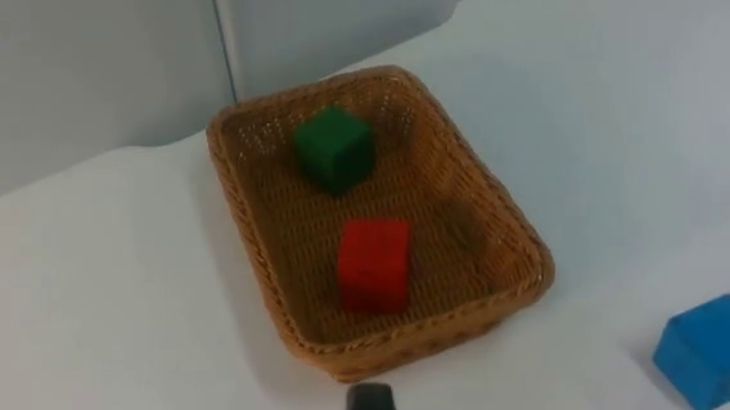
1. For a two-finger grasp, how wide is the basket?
About 19.5 cm.
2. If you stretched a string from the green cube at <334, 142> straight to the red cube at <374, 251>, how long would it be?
Close to 12.7 cm.
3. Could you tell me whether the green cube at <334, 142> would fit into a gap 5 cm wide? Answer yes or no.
no
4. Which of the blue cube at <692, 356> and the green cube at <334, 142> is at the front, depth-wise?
Should be the blue cube.
